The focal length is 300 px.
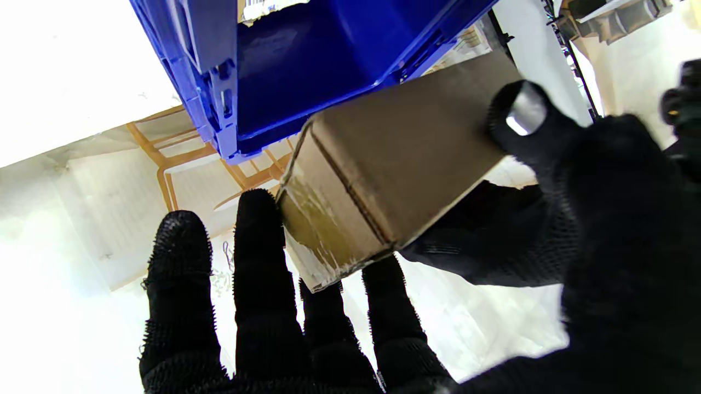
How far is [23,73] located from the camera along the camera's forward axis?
254 millimetres

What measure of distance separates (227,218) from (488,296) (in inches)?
29.18

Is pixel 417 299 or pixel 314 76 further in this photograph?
pixel 417 299

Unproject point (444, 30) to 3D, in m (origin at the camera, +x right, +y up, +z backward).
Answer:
(0.081, 0.137, -0.239)

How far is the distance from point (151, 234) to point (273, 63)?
0.482 m

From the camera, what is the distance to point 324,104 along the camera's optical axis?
0.998 feet

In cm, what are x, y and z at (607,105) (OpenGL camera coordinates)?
(146.3, 53.0, -163.8)

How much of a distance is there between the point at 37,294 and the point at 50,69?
40.8 centimetres

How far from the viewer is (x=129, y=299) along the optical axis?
1.772ft

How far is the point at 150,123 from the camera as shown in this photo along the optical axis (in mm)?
661

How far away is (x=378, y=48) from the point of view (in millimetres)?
293

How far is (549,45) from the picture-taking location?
5.447ft

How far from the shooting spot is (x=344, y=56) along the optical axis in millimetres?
316

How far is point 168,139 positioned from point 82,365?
0.449 metres

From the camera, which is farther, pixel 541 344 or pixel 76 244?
pixel 541 344

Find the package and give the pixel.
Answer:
[394,163]

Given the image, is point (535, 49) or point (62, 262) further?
point (535, 49)

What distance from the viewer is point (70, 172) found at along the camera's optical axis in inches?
21.08
